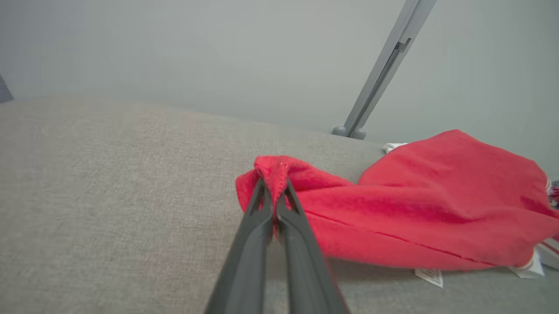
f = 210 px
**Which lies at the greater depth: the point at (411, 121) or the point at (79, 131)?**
point at (411, 121)

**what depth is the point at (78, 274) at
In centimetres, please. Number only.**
12.8

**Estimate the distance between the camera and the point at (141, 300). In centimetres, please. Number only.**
12.6

